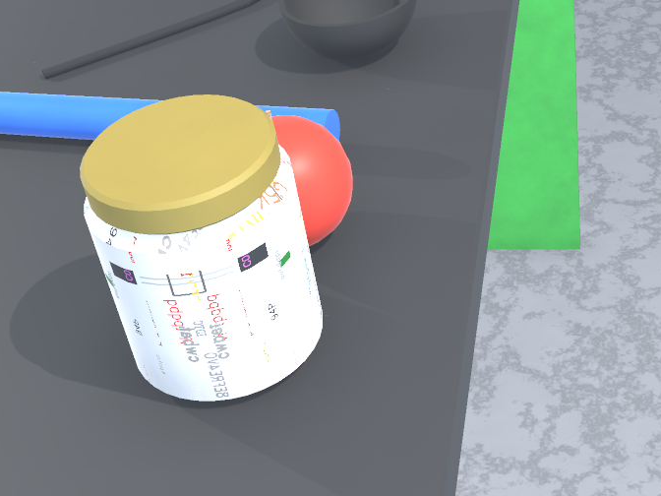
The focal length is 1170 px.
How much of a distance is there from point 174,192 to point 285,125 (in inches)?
4.79

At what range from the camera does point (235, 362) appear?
480 millimetres

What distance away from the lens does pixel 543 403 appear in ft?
5.018

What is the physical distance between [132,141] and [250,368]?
0.344 ft

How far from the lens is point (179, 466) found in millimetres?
475

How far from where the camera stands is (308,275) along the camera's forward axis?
0.494m

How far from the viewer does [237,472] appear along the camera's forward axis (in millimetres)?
468

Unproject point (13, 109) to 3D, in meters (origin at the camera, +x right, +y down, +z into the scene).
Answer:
(-0.185, -0.081, 0.682)

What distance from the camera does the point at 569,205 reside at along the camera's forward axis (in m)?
1.708

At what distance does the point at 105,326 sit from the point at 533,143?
3.877 feet

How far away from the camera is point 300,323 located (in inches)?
19.40

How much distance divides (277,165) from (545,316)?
1243 millimetres

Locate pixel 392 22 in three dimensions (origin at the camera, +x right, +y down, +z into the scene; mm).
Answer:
(36, -130, 676)

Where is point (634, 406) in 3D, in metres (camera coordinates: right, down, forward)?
(0.388, 0.202, 1.501)

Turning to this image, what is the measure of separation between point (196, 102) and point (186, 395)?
12.3 cm

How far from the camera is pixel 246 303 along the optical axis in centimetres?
46.5

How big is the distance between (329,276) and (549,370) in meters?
1.070

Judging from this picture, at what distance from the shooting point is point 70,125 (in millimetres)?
670
